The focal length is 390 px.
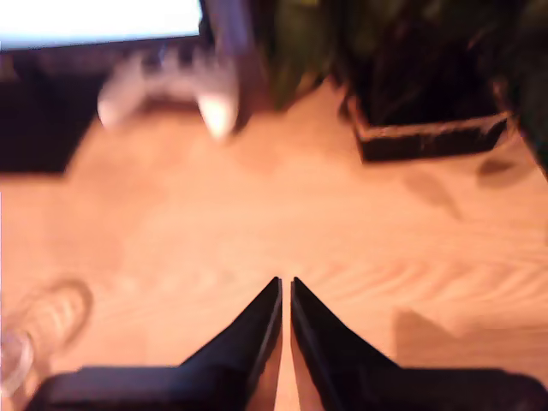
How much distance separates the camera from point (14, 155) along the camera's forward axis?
1.369ft

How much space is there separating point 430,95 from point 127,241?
318 mm

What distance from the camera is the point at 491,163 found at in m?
0.34

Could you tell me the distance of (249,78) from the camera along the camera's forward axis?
457 mm

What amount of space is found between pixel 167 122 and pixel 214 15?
0.17 m

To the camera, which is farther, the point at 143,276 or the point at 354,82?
the point at 354,82

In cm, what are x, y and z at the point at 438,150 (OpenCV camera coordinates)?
(14.1, -4.9, 34.5)

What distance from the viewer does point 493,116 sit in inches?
12.97

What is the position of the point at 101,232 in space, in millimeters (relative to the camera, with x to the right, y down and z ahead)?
(-159, 24, 350)

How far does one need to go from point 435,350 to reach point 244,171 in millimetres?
220

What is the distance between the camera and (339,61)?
1.096 feet

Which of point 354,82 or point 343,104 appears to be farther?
point 343,104

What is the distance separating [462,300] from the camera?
276mm

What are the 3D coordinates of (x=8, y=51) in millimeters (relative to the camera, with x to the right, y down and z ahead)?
(-227, -129, 326)

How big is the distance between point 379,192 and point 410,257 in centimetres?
6.7

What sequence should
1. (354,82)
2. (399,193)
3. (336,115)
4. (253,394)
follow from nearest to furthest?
1. (253,394)
2. (399,193)
3. (354,82)
4. (336,115)

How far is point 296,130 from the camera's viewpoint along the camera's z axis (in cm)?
39.8

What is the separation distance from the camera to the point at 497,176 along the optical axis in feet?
1.10

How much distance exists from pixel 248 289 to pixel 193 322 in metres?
0.05

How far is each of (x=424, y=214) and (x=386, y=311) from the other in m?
0.09

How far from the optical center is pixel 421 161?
13.99 inches

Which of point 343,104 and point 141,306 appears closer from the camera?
point 141,306

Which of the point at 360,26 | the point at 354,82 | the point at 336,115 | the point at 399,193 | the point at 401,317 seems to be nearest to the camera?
the point at 401,317
